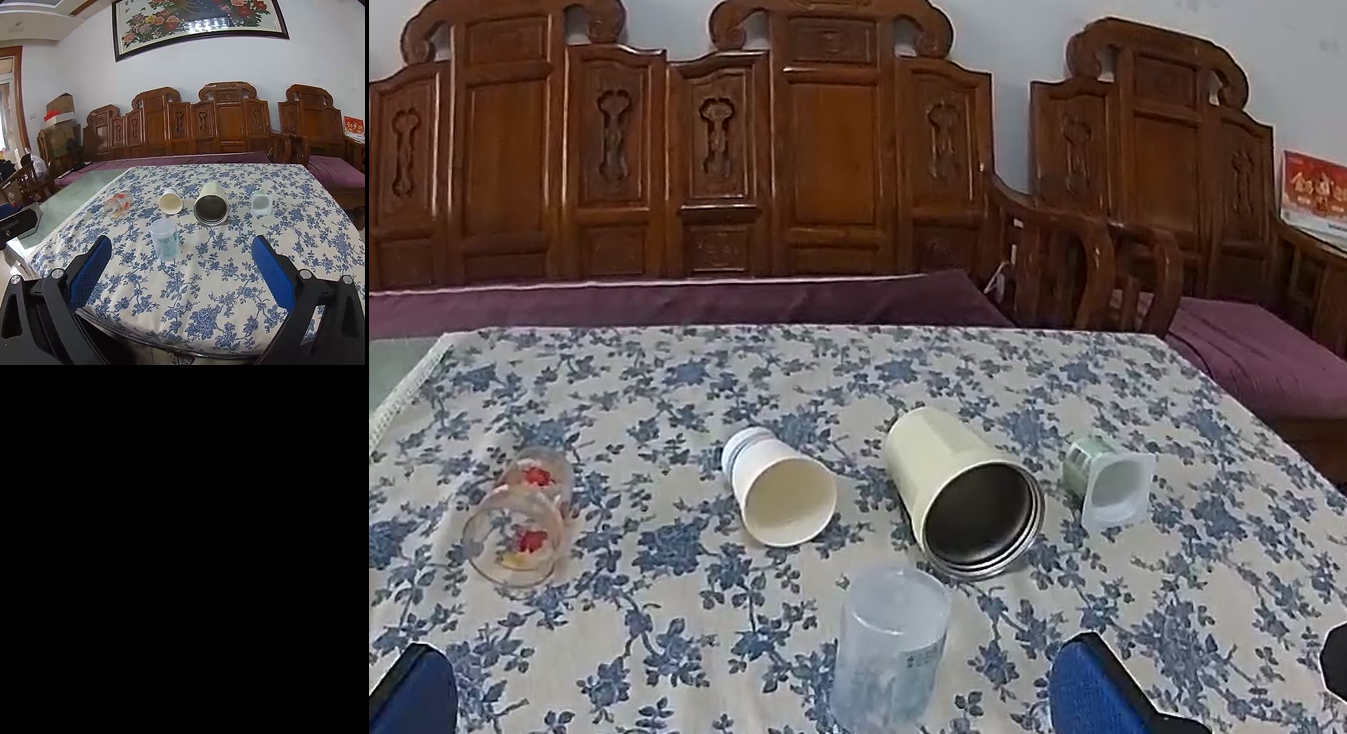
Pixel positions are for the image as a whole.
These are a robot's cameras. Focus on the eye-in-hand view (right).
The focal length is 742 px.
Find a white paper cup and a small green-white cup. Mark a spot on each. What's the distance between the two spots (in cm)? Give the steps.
White paper cup: pixel (783, 489), depth ~ 52.5 cm
Small green-white cup: pixel (1112, 479), depth ~ 54.4 cm
Difference in the image plane ~ 26.6 cm
Depth difference = 54.4 - 52.5 = 1.9 cm
Distance = sqrt(difference in the image plane**2 + depth difference**2) = sqrt(26.6**2 + 1.9**2) = 26.7 cm
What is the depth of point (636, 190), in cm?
150.9
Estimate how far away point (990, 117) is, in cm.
147.3
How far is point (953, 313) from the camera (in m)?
1.341
